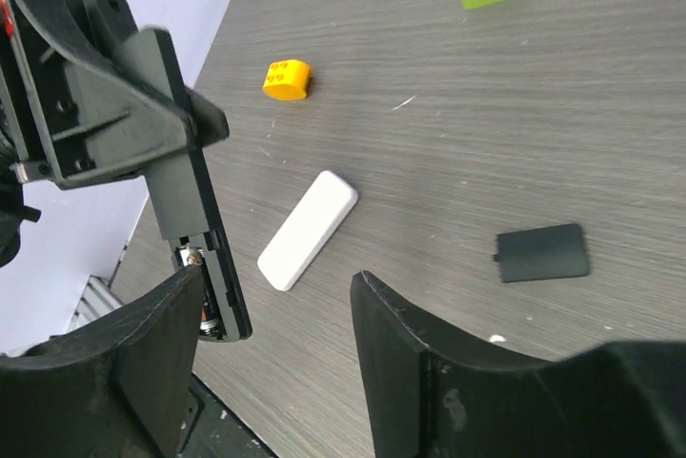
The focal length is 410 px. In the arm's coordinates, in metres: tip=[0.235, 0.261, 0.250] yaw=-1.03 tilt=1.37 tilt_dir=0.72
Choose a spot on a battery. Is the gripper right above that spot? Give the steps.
Battery: at (191, 253)
Going straight down, the gripper lands at: (481, 349)
Gap right in the picture ≈ -0.060 m
Gap up in the picture ≈ 0.025 m
Picture right, in the arm's axes = (cos(yaw), sin(yaw)) = (cos(-1.03), sin(-1.03)) = (0.515, -0.857)
Picture up, in the arm's axes = (-sin(yaw), cos(yaw)) = (0.857, 0.515)
Move = gap right · picture right + gap up · picture up = -0.060 · (0.515, -0.857) + 0.025 · (0.857, 0.515) = (-0.009, 0.064) m
Target = tip + move = (0.235, 0.261) + (-0.009, 0.064) = (0.226, 0.325) m
Distance to move = √((-0.009)² + 0.064²) = 0.065 m
Lined up (within 0.02 m)? 0.065 ≥ 0.02, so no
